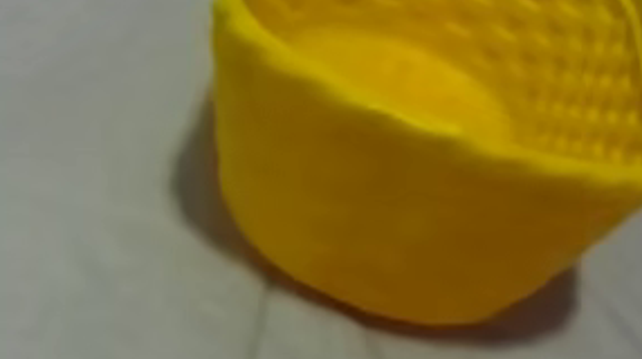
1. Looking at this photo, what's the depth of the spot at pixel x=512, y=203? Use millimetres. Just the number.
277
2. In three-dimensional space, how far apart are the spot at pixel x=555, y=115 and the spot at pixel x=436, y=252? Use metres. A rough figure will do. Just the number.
0.16
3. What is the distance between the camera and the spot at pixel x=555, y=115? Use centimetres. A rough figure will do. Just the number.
42
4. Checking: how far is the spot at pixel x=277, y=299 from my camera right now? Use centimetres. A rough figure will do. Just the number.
34
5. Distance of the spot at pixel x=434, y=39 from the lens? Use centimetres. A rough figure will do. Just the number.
47
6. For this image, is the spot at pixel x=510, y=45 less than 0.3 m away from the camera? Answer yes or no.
No.
